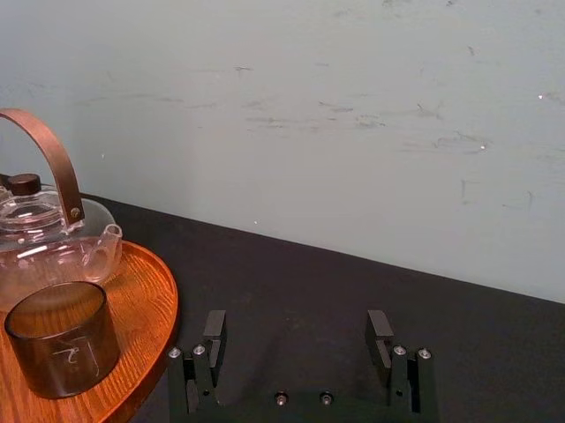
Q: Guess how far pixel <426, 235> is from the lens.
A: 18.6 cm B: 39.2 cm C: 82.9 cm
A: B
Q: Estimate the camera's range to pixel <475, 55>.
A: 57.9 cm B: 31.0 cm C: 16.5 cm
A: B
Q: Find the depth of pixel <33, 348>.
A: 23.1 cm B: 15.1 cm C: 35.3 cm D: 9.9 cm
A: A
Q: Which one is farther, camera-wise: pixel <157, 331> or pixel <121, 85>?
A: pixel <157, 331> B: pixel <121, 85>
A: B
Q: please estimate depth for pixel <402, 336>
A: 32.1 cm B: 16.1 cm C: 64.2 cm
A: A
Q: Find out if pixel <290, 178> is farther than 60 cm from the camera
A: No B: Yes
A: A
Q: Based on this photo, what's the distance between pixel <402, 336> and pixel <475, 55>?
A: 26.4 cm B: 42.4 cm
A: A
